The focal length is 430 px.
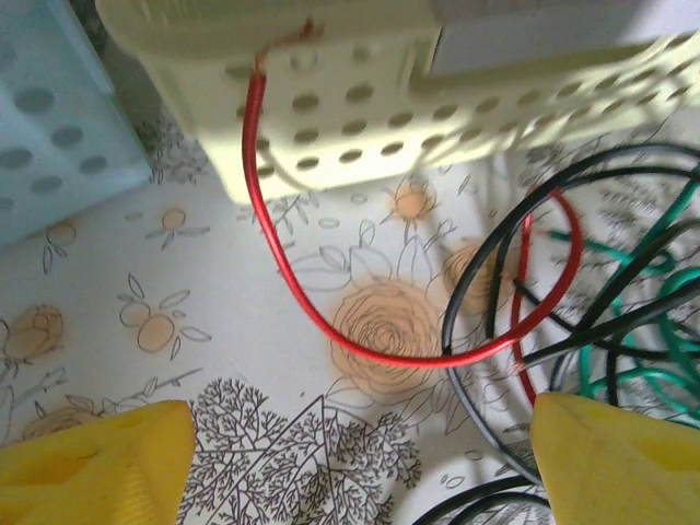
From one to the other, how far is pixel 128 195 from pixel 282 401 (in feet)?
0.314

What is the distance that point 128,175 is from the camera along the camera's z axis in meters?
0.149

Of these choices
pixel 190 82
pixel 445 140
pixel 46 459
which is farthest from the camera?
pixel 445 140

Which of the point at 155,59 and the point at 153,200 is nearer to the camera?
the point at 155,59

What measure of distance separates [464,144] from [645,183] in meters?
0.087

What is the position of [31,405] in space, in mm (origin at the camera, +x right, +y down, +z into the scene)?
(-100, 44, 131)

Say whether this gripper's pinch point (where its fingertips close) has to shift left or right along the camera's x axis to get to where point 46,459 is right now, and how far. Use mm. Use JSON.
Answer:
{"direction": "left", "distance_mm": 53}

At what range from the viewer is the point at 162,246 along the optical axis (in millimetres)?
153

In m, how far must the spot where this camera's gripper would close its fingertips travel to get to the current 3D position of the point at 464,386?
0.056

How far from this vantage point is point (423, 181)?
170mm

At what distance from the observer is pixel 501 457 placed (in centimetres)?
13.6

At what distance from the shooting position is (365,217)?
0.163 metres

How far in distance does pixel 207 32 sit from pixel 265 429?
110 millimetres

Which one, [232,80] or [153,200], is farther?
[153,200]

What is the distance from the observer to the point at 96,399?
13.3 centimetres

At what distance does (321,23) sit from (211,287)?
9.6cm

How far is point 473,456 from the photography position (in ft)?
0.446

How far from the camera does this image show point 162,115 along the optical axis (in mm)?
172

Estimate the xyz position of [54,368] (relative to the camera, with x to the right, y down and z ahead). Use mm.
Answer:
(-96, 34, 135)

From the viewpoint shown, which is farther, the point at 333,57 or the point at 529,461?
the point at 529,461

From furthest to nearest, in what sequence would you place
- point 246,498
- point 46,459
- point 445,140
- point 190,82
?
point 445,140, point 246,498, point 190,82, point 46,459

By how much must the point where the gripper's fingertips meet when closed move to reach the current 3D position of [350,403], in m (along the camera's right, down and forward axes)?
(-0.003, 0.011, 0.045)

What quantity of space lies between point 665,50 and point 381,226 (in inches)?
4.13

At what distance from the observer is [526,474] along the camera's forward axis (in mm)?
135

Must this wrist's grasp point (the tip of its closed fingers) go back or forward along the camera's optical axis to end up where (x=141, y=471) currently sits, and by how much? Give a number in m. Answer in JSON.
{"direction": "back", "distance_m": 0.021}

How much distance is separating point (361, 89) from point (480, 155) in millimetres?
76

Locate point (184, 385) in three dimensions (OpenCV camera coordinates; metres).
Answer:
(-0.055, 0.039, 0.137)
